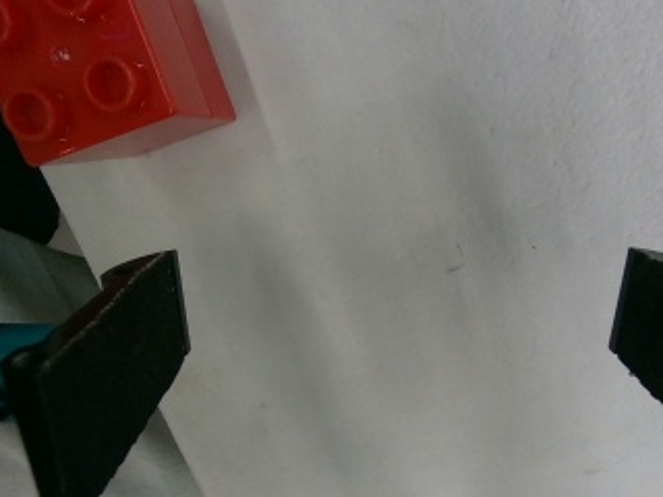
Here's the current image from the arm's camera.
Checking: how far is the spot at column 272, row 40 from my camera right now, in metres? roughly 0.112 metres
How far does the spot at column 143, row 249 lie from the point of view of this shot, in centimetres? roughly 12.6 centimetres
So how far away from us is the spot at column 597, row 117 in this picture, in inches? roughly 4.4 inches
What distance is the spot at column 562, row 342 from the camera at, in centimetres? roughly 12.6 centimetres
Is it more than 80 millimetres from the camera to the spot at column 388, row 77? yep
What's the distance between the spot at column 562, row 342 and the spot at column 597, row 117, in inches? roughly 2.4 inches
